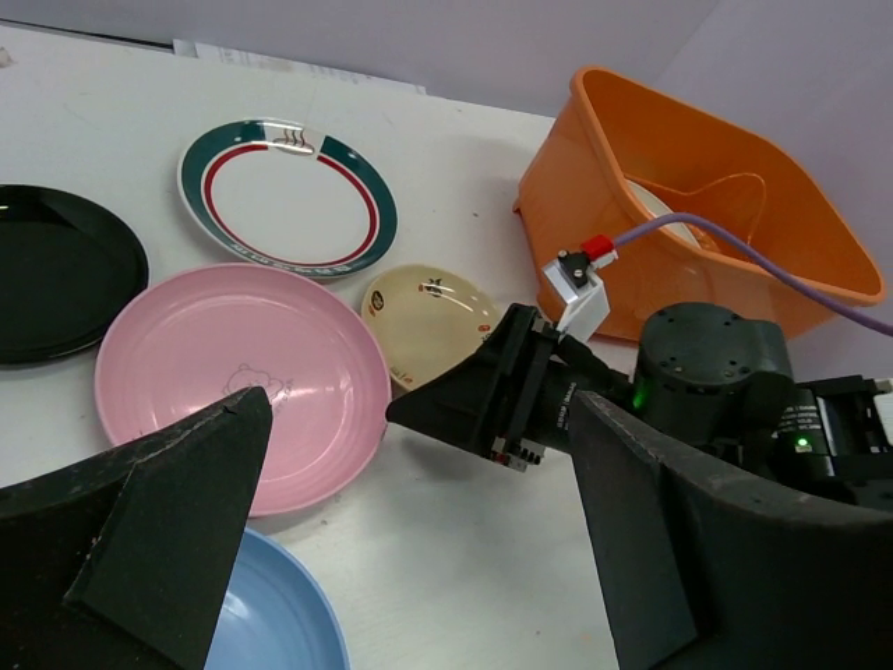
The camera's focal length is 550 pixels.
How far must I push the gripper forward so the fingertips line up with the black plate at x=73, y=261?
20.9 cm
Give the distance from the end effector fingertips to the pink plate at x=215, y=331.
31.7 cm
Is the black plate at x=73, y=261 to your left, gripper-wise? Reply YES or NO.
YES
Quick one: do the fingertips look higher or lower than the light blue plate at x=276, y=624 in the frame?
Higher
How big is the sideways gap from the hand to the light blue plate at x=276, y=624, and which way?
Left 8.9 cm
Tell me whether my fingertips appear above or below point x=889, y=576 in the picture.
Above
